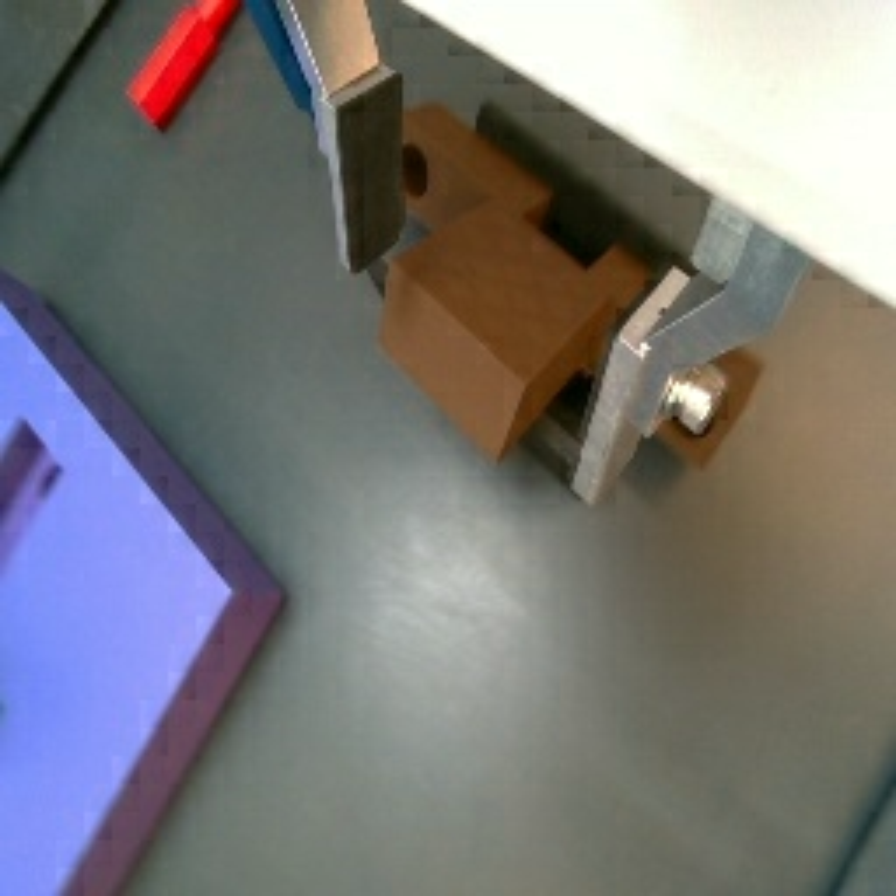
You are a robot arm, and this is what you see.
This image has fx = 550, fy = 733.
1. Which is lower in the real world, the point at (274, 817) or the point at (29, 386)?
point at (274, 817)
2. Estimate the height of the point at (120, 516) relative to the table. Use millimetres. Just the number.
54
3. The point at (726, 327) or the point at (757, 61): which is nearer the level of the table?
point at (726, 327)
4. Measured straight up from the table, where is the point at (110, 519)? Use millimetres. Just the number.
54
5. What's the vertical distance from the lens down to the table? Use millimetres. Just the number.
266
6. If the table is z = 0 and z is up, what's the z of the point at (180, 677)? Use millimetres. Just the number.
54
